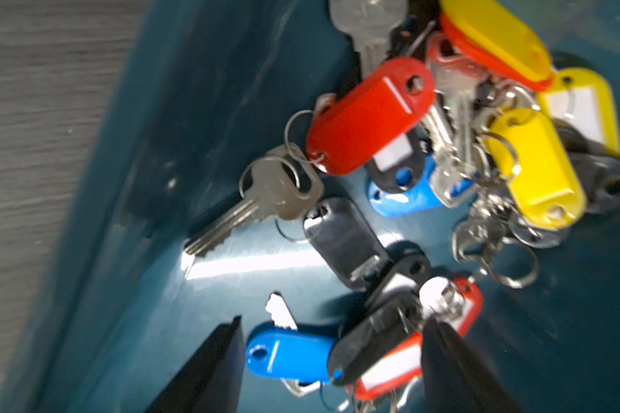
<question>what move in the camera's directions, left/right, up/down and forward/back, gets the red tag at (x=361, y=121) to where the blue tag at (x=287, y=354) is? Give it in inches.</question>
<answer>1.1 inches to the left / 3.4 inches down / 1.2 inches forward</answer>
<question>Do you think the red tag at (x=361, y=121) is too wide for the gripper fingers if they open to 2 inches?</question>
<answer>No</answer>
